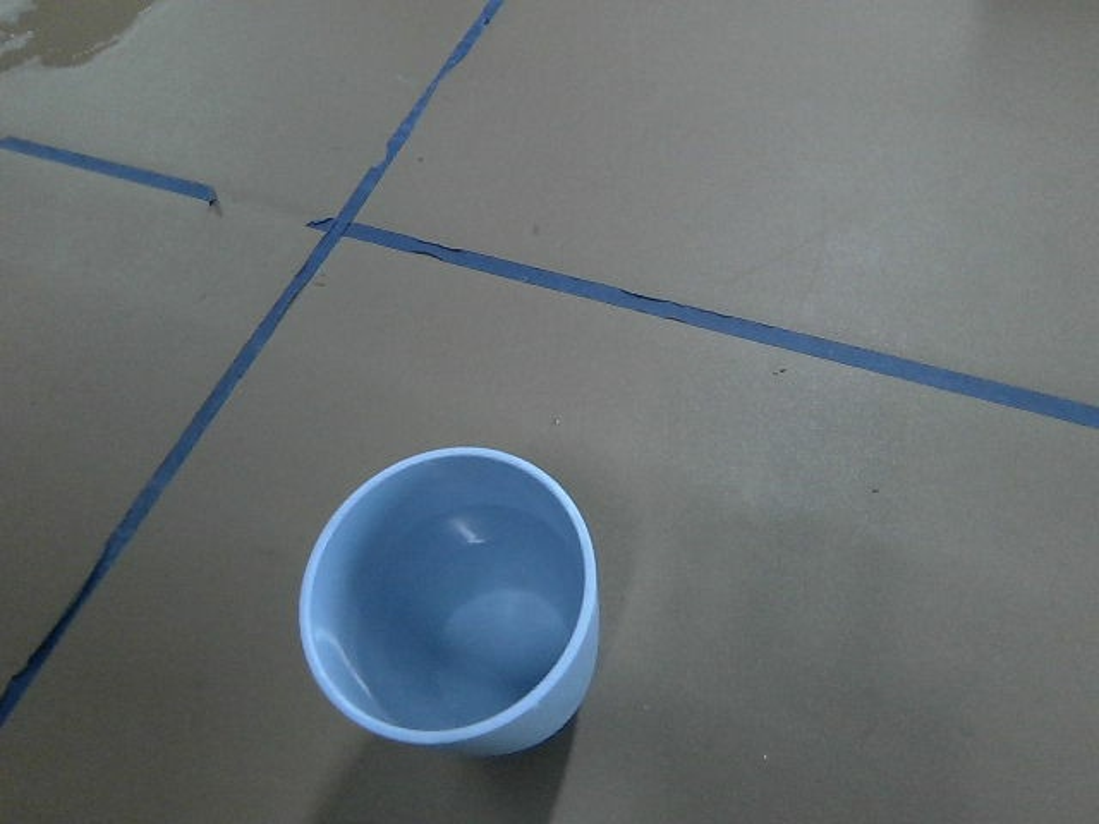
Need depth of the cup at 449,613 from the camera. It's 28.2 centimeters away.
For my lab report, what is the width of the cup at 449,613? Close to 7.7 centimeters.
